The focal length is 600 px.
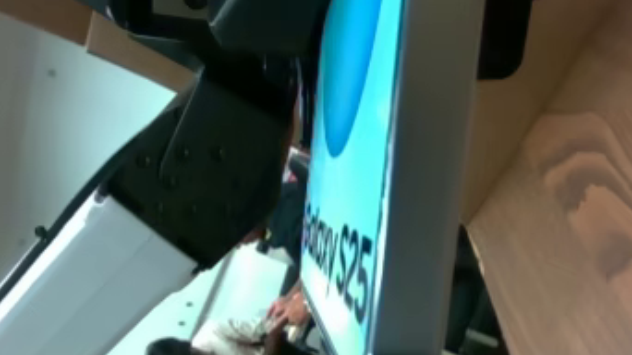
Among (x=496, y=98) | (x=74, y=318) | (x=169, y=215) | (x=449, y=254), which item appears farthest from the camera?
(x=496, y=98)

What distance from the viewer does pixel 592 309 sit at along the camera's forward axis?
0.53 m

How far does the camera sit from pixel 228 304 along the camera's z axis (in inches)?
116.07

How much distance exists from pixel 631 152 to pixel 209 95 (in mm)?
493

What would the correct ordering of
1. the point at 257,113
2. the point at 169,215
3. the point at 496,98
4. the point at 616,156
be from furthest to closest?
the point at 496,98, the point at 616,156, the point at 169,215, the point at 257,113

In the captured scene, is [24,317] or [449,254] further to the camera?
[24,317]

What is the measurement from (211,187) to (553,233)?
51.3cm

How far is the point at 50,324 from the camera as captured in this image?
278 millimetres

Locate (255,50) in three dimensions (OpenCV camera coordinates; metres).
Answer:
(-0.012, -0.025, 0.125)

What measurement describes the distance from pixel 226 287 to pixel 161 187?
2.80 metres

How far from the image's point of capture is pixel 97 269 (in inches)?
10.33

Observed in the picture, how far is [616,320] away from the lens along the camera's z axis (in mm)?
496

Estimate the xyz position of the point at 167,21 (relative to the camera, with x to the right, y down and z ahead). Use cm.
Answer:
(-3.5, -3.6, 14.5)

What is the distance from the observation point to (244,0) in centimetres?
11.0

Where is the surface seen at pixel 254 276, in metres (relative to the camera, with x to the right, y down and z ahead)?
(-0.298, 0.482, 2.883)

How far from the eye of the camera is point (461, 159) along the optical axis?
0.173ft

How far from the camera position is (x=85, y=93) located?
265.3cm

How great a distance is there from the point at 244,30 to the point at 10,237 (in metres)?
3.10

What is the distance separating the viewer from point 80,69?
8.609ft

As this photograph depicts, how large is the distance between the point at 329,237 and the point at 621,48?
70.4cm

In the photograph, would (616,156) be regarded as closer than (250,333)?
Yes

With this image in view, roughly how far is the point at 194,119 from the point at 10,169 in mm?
2836

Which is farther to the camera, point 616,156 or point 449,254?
point 616,156
